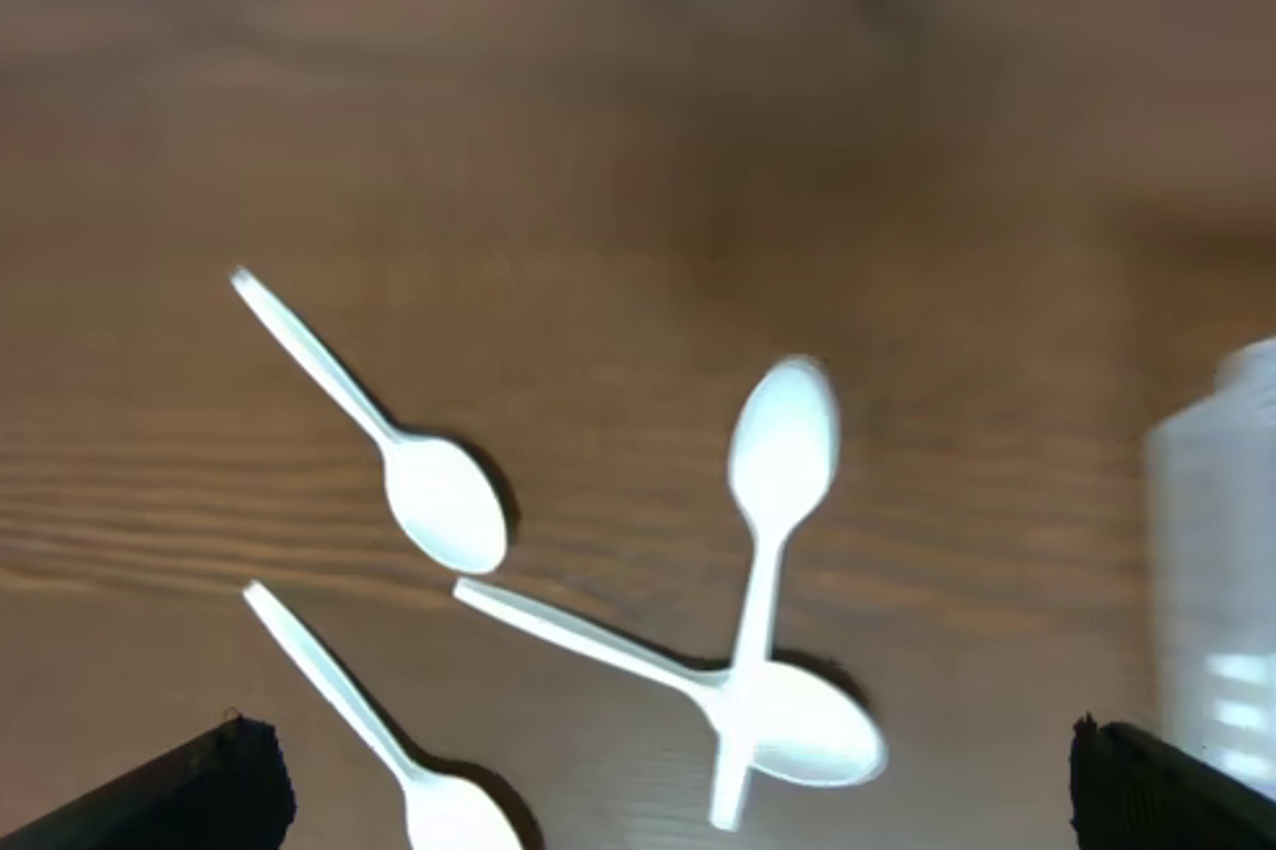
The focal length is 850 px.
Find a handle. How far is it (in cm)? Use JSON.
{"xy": [307, 653], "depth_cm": 33.1}
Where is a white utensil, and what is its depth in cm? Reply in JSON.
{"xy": [463, 840], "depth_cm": 30.9}
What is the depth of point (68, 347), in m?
0.358
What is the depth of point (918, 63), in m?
0.316
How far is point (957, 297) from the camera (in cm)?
30.8
